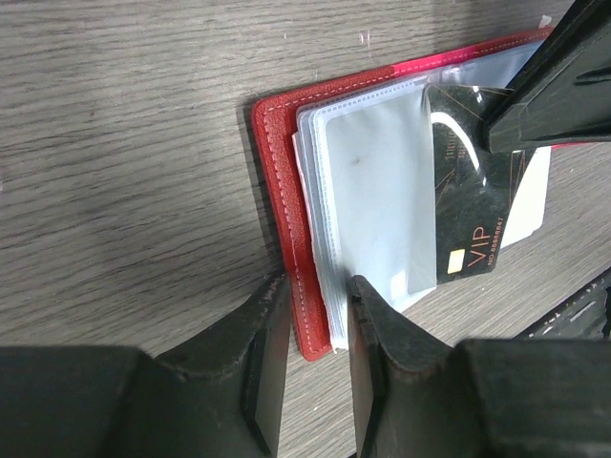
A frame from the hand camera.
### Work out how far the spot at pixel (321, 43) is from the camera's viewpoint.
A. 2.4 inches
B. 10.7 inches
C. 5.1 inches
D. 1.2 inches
C

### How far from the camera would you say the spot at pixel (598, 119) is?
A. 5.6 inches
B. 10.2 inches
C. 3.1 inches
A

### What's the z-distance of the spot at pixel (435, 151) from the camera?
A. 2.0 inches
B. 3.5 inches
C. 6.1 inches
C

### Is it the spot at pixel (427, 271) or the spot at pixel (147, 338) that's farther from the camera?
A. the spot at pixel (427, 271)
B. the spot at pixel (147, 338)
A

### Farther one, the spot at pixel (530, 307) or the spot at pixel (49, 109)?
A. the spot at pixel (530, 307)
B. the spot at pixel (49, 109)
A

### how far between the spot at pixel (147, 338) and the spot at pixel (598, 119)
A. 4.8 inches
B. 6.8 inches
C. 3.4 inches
B

